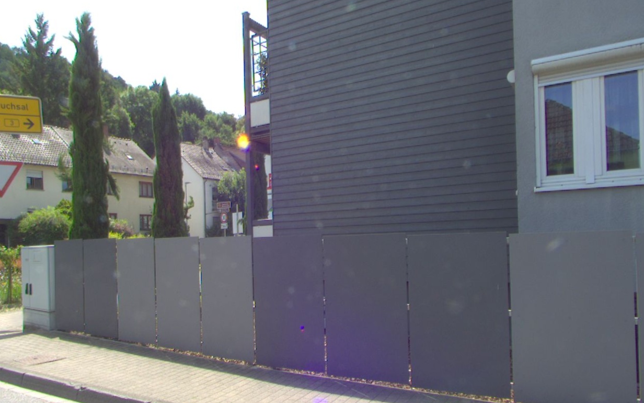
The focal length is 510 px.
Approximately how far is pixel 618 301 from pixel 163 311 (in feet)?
16.5

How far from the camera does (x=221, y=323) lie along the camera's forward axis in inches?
236

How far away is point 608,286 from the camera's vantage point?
427cm

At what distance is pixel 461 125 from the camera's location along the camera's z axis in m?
8.06

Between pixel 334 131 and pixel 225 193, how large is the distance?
42.6 m

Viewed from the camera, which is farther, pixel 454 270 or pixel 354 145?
pixel 354 145

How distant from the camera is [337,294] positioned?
5.29m

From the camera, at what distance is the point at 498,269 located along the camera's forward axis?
464 cm

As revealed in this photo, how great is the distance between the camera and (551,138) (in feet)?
21.9

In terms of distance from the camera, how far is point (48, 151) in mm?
38121

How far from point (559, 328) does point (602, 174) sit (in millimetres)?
2478

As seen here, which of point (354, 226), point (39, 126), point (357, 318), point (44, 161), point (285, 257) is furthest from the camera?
point (44, 161)

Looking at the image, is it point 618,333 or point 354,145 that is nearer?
point 618,333

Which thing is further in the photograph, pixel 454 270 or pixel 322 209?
pixel 322 209

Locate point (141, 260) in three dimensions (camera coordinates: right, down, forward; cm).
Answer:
(-249, 77, 687)

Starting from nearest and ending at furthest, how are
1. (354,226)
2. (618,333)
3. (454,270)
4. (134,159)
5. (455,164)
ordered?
(618,333) < (454,270) < (455,164) < (354,226) < (134,159)

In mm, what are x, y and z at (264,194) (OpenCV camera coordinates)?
(-1721, -197, 15166)

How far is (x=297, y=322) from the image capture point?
17.9 ft

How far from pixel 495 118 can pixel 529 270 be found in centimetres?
377

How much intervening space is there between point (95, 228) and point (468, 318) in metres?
7.46

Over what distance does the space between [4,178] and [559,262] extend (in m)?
9.96

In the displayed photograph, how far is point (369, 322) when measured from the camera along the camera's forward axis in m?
5.12

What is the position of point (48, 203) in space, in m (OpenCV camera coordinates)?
(-20.32, 0.07, 36.52)
